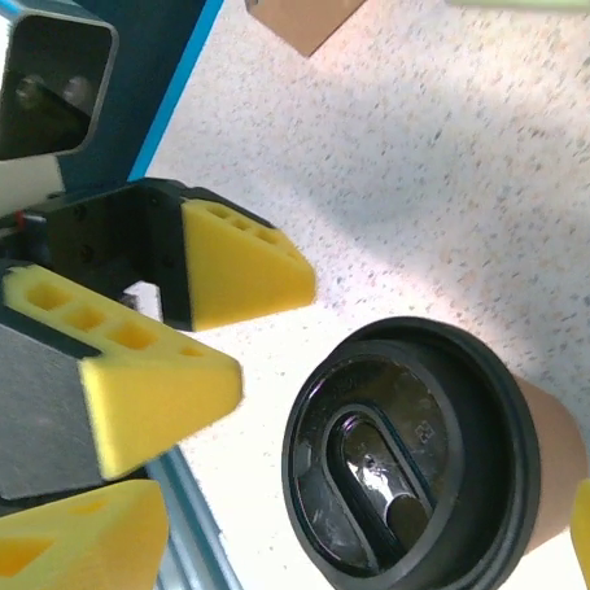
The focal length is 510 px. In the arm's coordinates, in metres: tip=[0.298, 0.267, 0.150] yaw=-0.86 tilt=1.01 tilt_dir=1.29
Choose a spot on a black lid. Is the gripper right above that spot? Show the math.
Black lid: at (411, 453)
Where the gripper would land: (497, 498)
Offset right in the picture ≈ -0.020 m
Offset up in the picture ≈ 0.012 m
Picture right, in the arm's axes = (cos(yaw), sin(yaw)) = (cos(-0.86), sin(-0.86)) = (0.652, -0.758)
Picture up, in the arm's axes = (-sin(yaw), cos(yaw)) = (0.758, 0.652)
Move = offset right * picture right + offset up * picture up = -0.020 * (0.652, -0.758) + 0.012 * (0.758, 0.652) = (-0.004, 0.023) m
Goal = tip + move = (0.298, 0.267) + (-0.004, 0.023) = (0.294, 0.290) m
Distance to move = sqrt((-0.004)^2 + 0.023^2) = 0.023 m
Lined up (within 0.02 m)? 0.023 >= 0.02, so no
